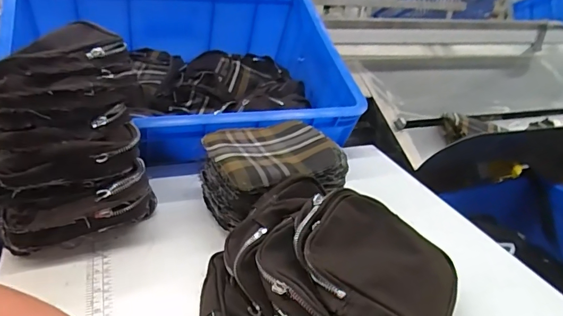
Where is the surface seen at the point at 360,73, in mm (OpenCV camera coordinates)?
(202, -217, 1077)

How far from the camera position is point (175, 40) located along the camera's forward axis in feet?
2.84

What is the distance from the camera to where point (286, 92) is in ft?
2.45

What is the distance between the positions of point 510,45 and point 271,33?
851mm

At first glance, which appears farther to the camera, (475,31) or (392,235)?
(475,31)

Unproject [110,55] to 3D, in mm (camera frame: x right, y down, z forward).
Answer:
(-191, -115, 470)

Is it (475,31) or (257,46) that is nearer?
(257,46)

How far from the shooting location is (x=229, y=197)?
1.562ft

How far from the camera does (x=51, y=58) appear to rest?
0.43 m

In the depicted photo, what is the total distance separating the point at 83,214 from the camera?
1.360 feet

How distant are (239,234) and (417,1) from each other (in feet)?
5.47

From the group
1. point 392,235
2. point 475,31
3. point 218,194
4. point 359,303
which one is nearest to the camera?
point 359,303

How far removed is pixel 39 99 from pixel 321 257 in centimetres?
30.9

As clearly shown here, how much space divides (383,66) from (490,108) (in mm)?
299

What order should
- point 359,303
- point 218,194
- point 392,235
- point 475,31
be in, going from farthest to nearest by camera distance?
point 475,31, point 218,194, point 392,235, point 359,303

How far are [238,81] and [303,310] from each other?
1.785 ft

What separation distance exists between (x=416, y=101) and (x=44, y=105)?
0.82 meters

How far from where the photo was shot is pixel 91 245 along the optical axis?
44.2 cm

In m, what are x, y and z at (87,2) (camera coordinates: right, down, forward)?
(-0.342, -0.275, 0.744)

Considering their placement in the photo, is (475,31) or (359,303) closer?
(359,303)

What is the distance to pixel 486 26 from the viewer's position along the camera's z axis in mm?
1305

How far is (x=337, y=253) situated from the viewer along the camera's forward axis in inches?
14.47

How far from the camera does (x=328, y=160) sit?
0.49 metres
